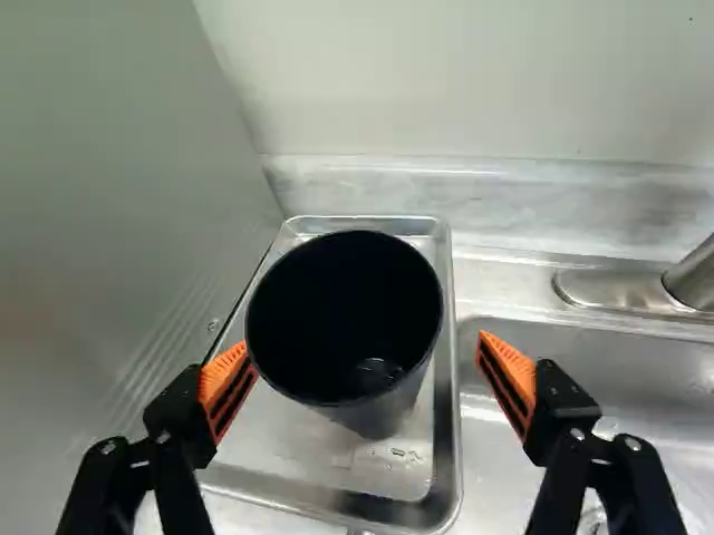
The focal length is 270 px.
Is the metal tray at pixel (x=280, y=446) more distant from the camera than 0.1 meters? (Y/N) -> Y.
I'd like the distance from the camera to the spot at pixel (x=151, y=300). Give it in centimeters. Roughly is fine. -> Approx. 20 centimeters.
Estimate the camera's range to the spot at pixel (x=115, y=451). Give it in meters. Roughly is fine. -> Approx. 0.10 meters.
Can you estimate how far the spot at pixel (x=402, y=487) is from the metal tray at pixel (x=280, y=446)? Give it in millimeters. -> Approx. 106 millimeters.
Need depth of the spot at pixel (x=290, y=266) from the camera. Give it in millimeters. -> Approx. 140 millimeters.
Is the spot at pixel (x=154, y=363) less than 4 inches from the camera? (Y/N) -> N.
